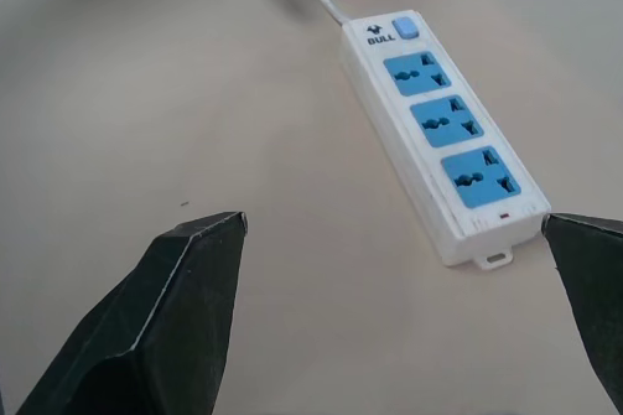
Prompt: From this photo, how wide is the long white three-socket power strip @ column 479, row 202? [centimetres] Answer in JSON.
Response: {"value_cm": 6.3}

Prompt: I need the length of the long white three-socket power strip @ column 479, row 202. [centimetres] Answer in JSON.
Response: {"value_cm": 18.0}

